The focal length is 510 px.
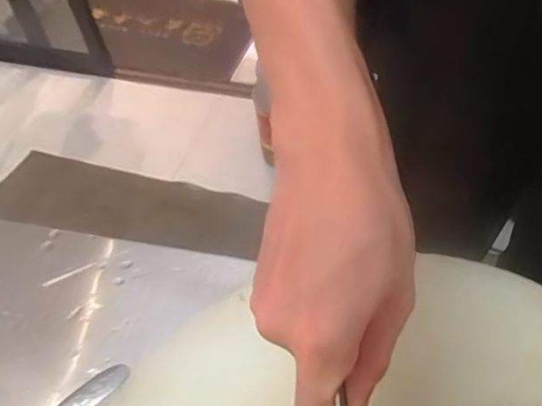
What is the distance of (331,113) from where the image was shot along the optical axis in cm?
25.9

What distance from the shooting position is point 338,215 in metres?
0.23

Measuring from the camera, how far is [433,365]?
1.062 ft

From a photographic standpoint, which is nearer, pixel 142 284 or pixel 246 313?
pixel 246 313

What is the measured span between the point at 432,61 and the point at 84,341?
0.39 m

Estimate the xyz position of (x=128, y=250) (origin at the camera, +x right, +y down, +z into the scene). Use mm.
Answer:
(-121, 46, 483)

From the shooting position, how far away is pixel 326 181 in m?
0.24

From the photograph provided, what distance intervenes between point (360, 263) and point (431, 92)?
0.32 m

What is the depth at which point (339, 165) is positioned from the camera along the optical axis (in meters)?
0.24

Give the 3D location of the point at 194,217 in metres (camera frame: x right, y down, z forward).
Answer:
(-0.222, 0.058, 1.664)

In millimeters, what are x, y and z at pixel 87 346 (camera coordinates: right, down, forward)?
(-137, 113, 412)

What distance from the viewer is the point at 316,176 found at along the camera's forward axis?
0.25m

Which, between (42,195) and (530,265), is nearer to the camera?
(530,265)

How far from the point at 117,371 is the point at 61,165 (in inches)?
63.76

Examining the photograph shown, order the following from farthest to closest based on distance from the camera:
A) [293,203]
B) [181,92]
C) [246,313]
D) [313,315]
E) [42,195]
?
[181,92], [42,195], [246,313], [293,203], [313,315]

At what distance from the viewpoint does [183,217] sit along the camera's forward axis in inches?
65.48

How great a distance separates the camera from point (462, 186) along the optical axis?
1.558 feet

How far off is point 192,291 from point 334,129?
23.4 centimetres

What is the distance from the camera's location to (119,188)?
69.12 inches

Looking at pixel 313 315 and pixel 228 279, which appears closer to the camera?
pixel 313 315

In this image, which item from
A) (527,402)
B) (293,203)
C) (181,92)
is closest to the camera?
(293,203)

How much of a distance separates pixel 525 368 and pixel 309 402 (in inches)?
7.56

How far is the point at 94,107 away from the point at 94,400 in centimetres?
188.1
